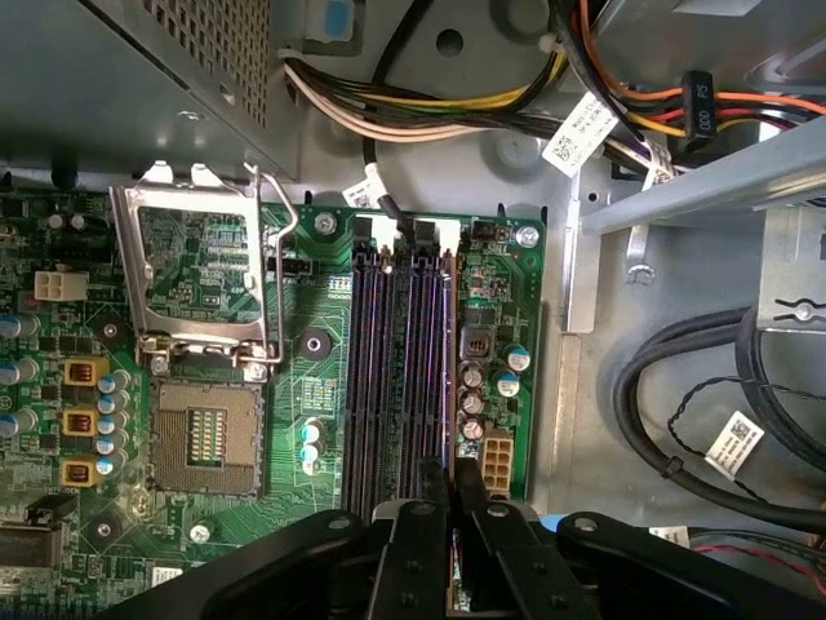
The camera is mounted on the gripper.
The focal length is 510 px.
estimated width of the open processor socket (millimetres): 40
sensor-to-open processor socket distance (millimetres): 187
